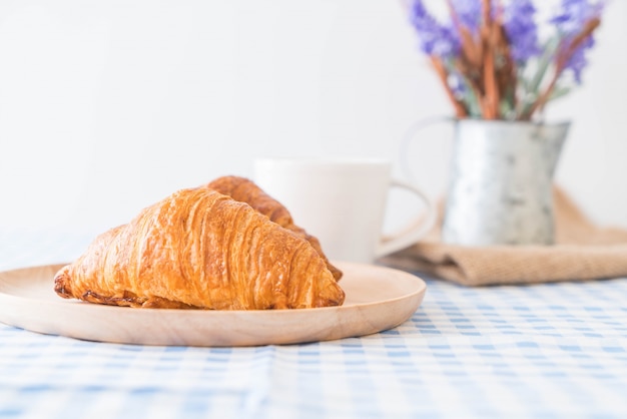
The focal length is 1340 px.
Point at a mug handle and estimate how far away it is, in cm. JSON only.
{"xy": [411, 231], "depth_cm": 97.9}
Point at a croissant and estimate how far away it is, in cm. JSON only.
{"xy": [200, 260], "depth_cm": 69.4}
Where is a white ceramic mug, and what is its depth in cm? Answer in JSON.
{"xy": [341, 203], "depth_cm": 89.3}
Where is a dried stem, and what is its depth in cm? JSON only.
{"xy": [562, 64], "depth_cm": 97.4}
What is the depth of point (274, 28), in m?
1.188
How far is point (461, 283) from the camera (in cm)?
89.5
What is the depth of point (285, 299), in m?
0.697
